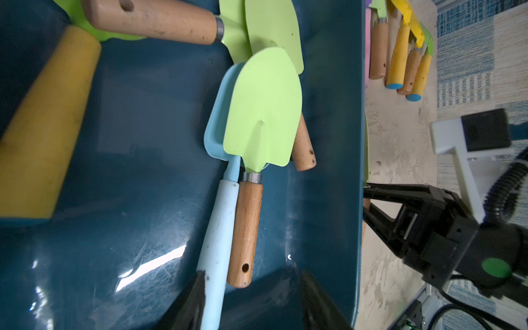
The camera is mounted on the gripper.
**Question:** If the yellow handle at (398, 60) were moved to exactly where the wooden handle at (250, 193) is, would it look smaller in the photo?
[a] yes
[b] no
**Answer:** b

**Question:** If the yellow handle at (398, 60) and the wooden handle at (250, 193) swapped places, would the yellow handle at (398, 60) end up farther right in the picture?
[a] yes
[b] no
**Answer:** b

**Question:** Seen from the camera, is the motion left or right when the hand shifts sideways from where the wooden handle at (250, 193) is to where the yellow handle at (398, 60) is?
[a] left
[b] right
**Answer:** b

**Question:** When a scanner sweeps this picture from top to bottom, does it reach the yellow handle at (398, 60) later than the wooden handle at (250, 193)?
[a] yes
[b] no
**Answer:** b

